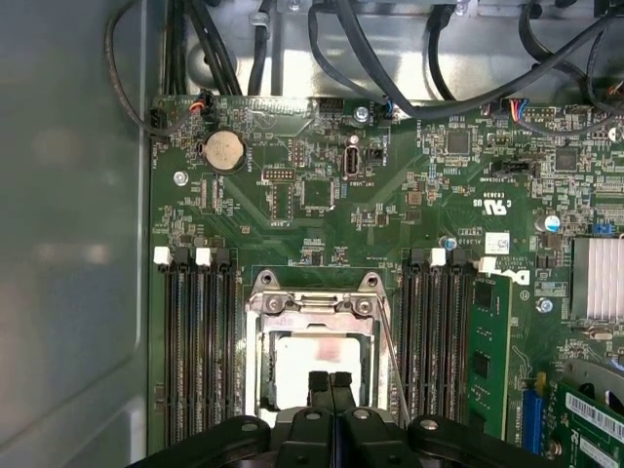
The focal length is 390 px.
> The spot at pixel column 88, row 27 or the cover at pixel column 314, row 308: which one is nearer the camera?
spot at pixel column 88, row 27
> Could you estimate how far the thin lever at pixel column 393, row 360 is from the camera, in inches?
8.0
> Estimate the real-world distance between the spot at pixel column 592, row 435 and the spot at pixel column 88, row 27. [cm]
26.4
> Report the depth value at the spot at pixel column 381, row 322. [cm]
20.3
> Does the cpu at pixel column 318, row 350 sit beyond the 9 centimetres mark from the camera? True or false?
True
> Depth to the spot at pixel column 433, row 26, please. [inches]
8.2
